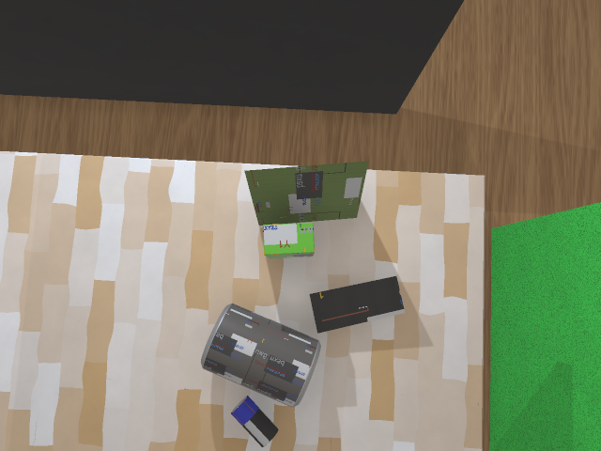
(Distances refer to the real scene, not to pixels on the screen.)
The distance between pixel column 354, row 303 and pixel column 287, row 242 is 13 centimeters.
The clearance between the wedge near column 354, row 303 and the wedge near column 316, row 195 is 8 centimeters.
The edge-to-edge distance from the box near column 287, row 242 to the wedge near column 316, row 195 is 1 centimeter.
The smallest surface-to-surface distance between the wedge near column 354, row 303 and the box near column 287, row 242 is 4 centimeters.
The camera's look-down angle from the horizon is 84°.
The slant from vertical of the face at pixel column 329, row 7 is 0°.
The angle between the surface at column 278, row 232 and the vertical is 90°.
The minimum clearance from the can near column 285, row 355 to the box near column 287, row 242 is 6 centimeters.
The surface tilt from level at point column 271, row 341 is 35°.
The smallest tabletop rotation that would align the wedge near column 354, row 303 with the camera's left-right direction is 12°.
